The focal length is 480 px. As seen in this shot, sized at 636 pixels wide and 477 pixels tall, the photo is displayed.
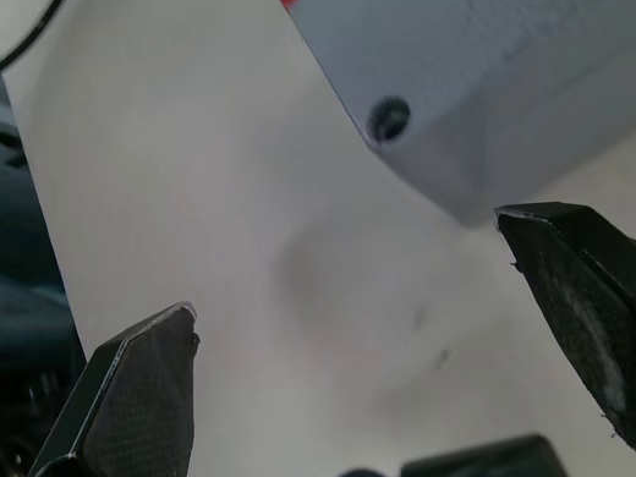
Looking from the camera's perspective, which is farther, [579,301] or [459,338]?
[459,338]

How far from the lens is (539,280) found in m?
0.089

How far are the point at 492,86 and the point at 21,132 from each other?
0.234m

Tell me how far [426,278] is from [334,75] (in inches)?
2.38

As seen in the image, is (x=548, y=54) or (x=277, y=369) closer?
(x=548, y=54)

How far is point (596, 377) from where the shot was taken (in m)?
0.076

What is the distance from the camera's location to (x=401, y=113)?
0.282 feet

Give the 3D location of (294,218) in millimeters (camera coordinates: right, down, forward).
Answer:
(-8, -6, 154)

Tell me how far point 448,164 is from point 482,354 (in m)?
0.050

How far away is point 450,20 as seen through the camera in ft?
0.278

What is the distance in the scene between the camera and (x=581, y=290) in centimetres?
7.4

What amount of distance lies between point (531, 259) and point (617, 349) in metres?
0.024

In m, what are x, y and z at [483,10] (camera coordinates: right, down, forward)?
(0.028, -0.038, 0.082)

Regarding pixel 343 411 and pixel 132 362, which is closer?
pixel 132 362

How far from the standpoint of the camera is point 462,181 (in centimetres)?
10.7

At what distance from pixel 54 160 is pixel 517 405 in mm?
212

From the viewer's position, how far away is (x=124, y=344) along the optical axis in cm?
7.9

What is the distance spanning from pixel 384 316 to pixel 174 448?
0.223 feet

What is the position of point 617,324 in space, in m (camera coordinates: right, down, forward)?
(0.041, 0.012, 0.067)

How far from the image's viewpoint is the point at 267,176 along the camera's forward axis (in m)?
0.163

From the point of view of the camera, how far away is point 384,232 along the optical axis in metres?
0.139
